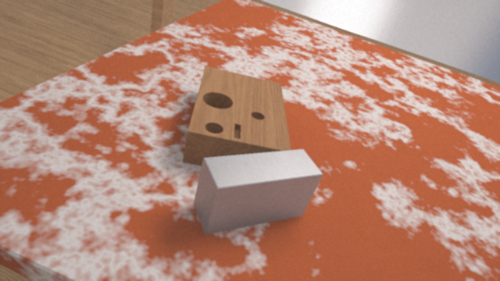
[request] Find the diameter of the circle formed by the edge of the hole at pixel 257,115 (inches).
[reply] 0.7 inches
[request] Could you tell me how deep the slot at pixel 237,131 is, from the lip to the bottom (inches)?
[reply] 0.3 inches
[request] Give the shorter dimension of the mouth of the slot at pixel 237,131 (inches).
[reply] 0.3 inches
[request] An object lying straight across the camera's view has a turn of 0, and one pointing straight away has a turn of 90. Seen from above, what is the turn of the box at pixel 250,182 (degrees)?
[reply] 24 degrees
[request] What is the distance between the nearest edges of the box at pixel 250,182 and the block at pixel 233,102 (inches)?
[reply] 0.6 inches
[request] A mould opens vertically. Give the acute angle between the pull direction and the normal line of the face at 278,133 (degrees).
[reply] 0 degrees
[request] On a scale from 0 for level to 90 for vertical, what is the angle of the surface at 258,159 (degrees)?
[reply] 0 degrees
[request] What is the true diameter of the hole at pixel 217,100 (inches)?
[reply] 1.6 inches
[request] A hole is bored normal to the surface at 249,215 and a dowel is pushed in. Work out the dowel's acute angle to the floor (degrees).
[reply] 0 degrees
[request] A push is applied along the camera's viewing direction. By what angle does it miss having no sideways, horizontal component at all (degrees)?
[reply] 55 degrees
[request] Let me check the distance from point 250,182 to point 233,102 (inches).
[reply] 6.8 inches
